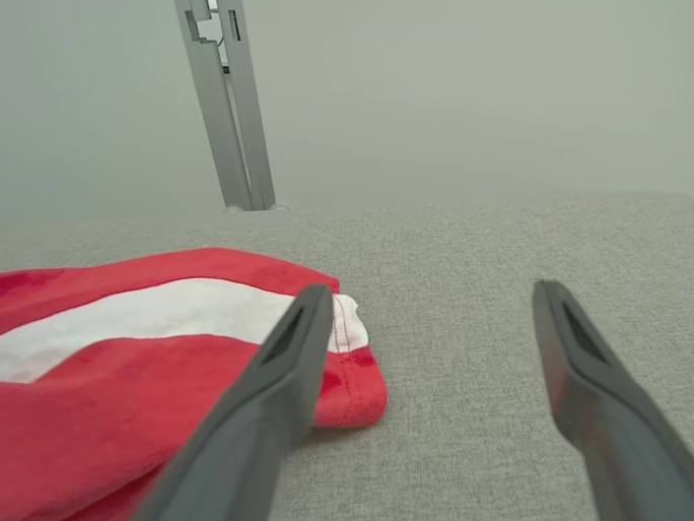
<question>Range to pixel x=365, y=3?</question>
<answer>Roughly 62.3 cm.</answer>
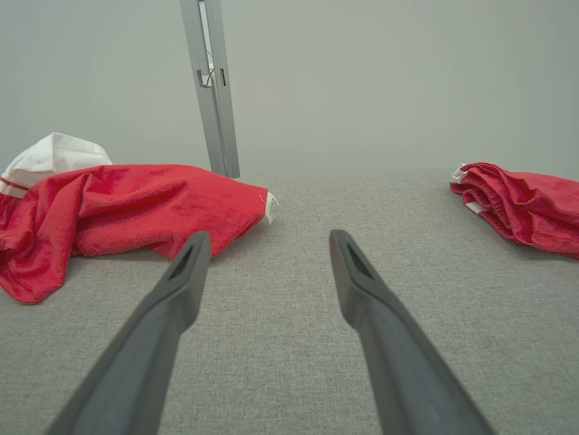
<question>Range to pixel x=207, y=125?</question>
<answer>Roughly 71.3 cm.</answer>
